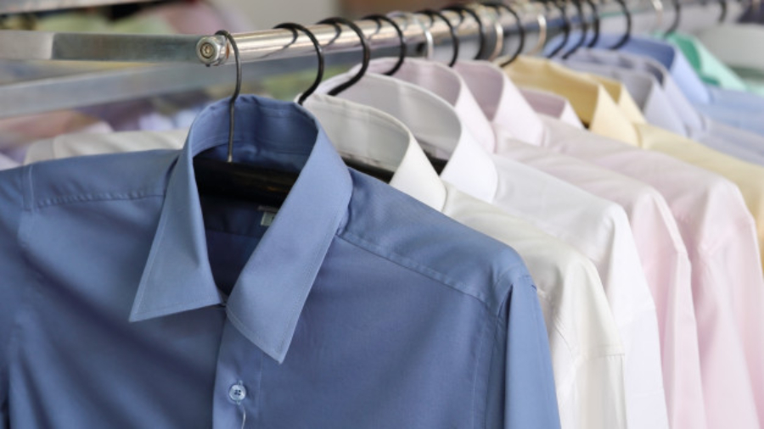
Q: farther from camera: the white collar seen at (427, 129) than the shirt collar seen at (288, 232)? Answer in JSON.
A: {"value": true}
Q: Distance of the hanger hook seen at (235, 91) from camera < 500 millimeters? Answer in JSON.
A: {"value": false}
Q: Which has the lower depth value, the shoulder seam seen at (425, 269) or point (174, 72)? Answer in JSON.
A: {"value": "shoulder seam seen at (425, 269)"}
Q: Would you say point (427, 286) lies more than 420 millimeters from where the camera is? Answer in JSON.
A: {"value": true}
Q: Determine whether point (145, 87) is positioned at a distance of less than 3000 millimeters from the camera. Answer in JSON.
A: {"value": true}
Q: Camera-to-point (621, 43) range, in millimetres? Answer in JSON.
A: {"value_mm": 1431}
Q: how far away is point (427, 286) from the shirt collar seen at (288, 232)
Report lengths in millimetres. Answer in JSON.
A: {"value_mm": 101}
